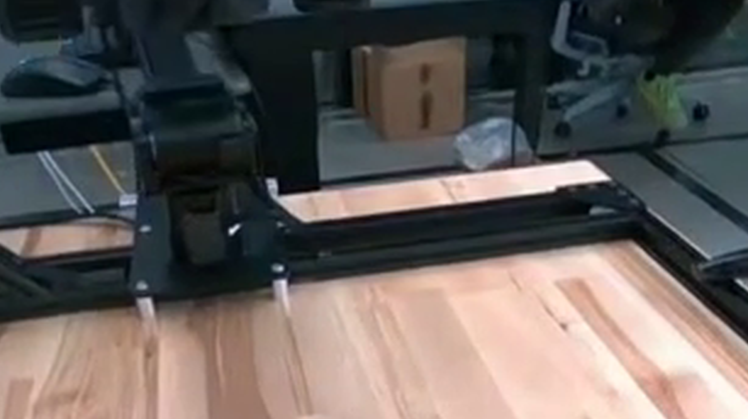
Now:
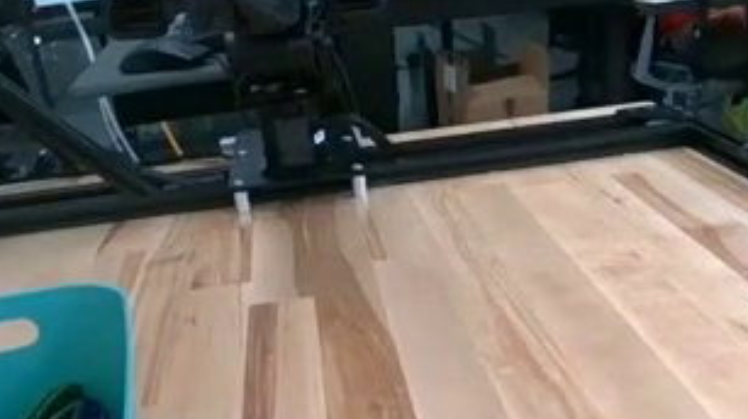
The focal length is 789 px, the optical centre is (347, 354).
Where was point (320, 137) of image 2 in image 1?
[234, 229]
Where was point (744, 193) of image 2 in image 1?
[696, 322]
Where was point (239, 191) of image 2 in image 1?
[142, 296]
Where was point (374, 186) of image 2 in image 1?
[295, 286]
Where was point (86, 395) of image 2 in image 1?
out of view
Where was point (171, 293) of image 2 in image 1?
out of view
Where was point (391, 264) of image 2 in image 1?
out of view
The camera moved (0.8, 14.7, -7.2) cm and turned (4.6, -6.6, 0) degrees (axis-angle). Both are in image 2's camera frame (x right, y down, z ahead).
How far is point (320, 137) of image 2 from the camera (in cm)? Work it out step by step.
Match in image 1: (234, 229)
Lens distortion: small
Without the rotation = (234, 229) rotated by (-4.6, 6.6, 0) degrees = (326, 294)
Disparity in y = 294 - 137 = 157 px
Pixels from centre = 294 - 354 = -60 px
Depth = (focal length * move down - pixels from centre * move ahead) / disparity = (789 * 14.7 - (-60) * (-7.2)) / 157 = (11598.3 - 432) / 157 = 11166.3 / 157 = 71.1 cm
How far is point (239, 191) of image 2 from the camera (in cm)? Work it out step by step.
Match in image 1: (142, 296)
Lens distortion: small
Without the rotation = (142, 296) rotated by (-4.6, 6.6, 0) degrees = (237, 360)
Disparity in y = 360 - 191 = 169 px
Pixels from centre = 360 - 354 = 6 px
Depth = (focal length * move down - pixels from centre * move ahead) / disparity = (789 * 14.7 - 6 * (-7.2)) / 169 = (11598.3 - (-43.2)) / 169 = 11641.5 / 169 = 68.9 cm
